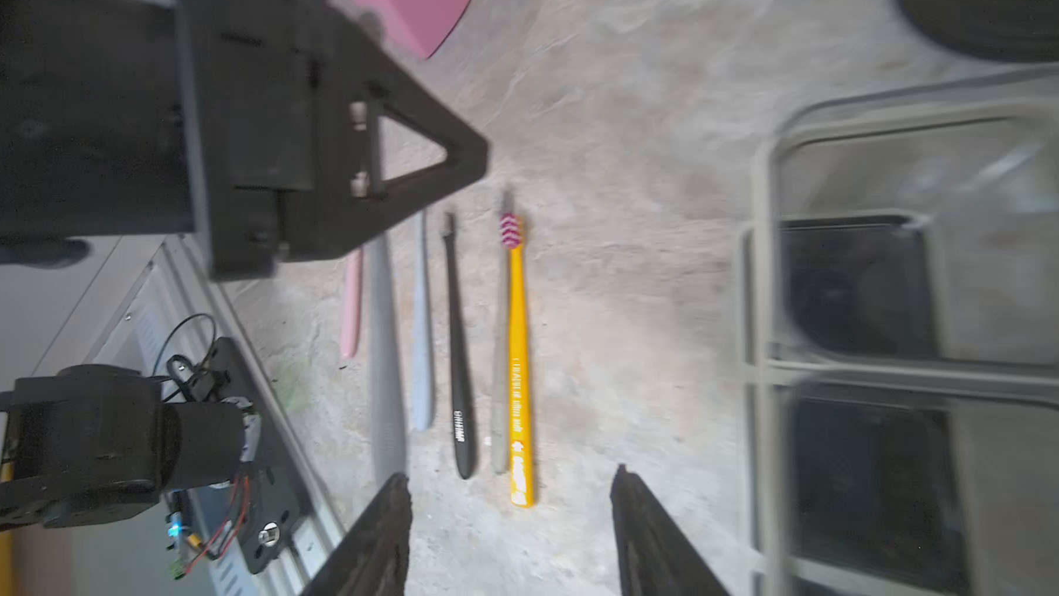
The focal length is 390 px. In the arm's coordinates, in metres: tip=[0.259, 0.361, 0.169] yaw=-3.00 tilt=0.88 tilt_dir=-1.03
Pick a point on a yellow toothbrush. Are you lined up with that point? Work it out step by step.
Yellow toothbrush: pixel (519, 355)
Going straight down, the gripper lands at: (628, 444)
Gap right in the picture ≈ -0.067 m
Gap up in the picture ≈ 0.049 m
Picture right, in the arm's axes = (cos(yaw), sin(yaw)) = (cos(-3.00), sin(-3.00)) = (-0.990, -0.141)
Picture up, in the arm's axes = (-sin(yaw), cos(yaw)) = (0.141, -0.990)
Move = gap right × picture right + gap up × picture up = -0.067 × (-0.990, -0.141) + 0.049 × (0.141, -0.990) = (0.073, -0.039) m
Target = tip + move = (0.259, 0.361) + (0.073, -0.039) = (0.332, 0.322) m
Length of the move = √(0.073² + (-0.039)²) = 0.083 m
Lined up (within 0.02 m)? 0.083 ≥ 0.02, so no
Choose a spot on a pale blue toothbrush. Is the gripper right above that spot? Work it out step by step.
Pale blue toothbrush: pixel (422, 332)
Going straight down, the gripper lands at: (628, 444)
Gap right in the picture ≈ -0.152 m
Gap up in the picture ≈ 0.071 m
Picture right, in the arm's axes = (cos(yaw), sin(yaw)) = (cos(-3.00), sin(-3.00)) = (-0.990, -0.141)
Picture up, in the arm's axes = (-sin(yaw), cos(yaw)) = (0.141, -0.990)
Move = gap right × picture right + gap up × picture up = -0.152 × (-0.990, -0.141) + 0.071 × (0.141, -0.990) = (0.160, -0.049) m
Target = tip + move = (0.259, 0.361) + (0.160, -0.049) = (0.419, 0.312) m
Length of the move = √(0.160² + (-0.049)²) = 0.167 m
Lined up (within 0.02 m)? 0.167 ≥ 0.02, so no
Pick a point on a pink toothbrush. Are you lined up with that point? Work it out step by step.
Pink toothbrush: pixel (353, 307)
Going straight down, the gripper lands at: (628, 444)
Gap right in the picture ≈ -0.227 m
Gap up in the picture ≈ 0.096 m
Picture right, in the arm's axes = (cos(yaw), sin(yaw)) = (cos(-3.00), sin(-3.00)) = (-0.990, -0.141)
Picture up, in the arm's axes = (-sin(yaw), cos(yaw)) = (0.141, -0.990)
Move = gap right × picture right + gap up × picture up = -0.227 × (-0.990, -0.141) + 0.096 × (0.141, -0.990) = (0.238, -0.063) m
Target = tip + move = (0.259, 0.361) + (0.238, -0.063) = (0.497, 0.298) m
Length of the move = √(0.238² + (-0.063)²) = 0.246 m
Lined up (within 0.02 m)? 0.246 ≥ 0.02, so no
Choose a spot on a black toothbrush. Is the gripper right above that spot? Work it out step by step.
Black toothbrush: pixel (457, 355)
Going straight down, the gripper lands at: (628, 444)
Gap right in the picture ≈ -0.116 m
Gap up in the picture ≈ 0.052 m
Picture right, in the arm's axes = (cos(yaw), sin(yaw)) = (cos(-3.00), sin(-3.00)) = (-0.990, -0.141)
Picture up, in the arm's axes = (-sin(yaw), cos(yaw)) = (0.141, -0.990)
Move = gap right × picture right + gap up × picture up = -0.116 × (-0.990, -0.141) + 0.052 × (0.141, -0.990) = (0.122, -0.035) m
Target = tip + move = (0.259, 0.361) + (0.122, -0.035) = (0.381, 0.326) m
Length of the move = √(0.122² + (-0.035)²) = 0.127 m
Lined up (within 0.02 m)? 0.127 ≥ 0.02, so no
